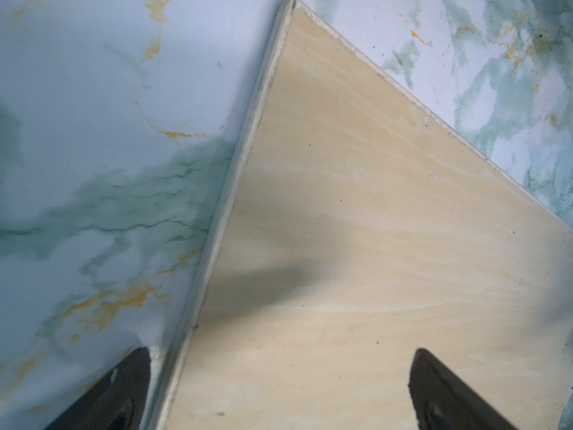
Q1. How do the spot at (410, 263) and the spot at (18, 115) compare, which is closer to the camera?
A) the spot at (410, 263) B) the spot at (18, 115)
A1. B

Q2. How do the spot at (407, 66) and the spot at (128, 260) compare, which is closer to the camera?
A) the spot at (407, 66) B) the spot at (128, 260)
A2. B

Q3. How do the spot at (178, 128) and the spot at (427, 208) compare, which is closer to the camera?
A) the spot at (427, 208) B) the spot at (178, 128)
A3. B

